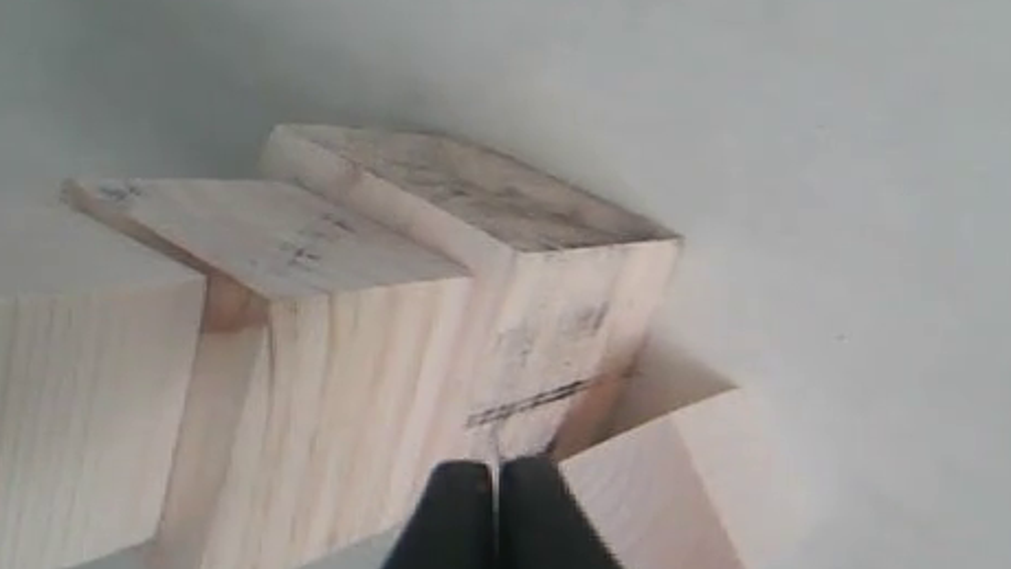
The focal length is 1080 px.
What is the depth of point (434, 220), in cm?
23.0
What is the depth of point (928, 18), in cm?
24.6
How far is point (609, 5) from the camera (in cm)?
29.1
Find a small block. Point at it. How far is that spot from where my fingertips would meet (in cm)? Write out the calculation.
Where the fingertips would meet: at (492, 543), depth ≈ 12.0 cm
Small block: at (321, 359), depth ≈ 19.3 cm
Forward = object depth - fingertip depth = 19.3 - 12.0 = 7.3 cm
Right of the fingertips ≈ -2.9 cm
Down from the fingertips ≈ -1.2 cm
Distance = √(forward² + right² + down²) = √(7.3² + (-2.9)² + (-1.2)²) = 7.9 cm
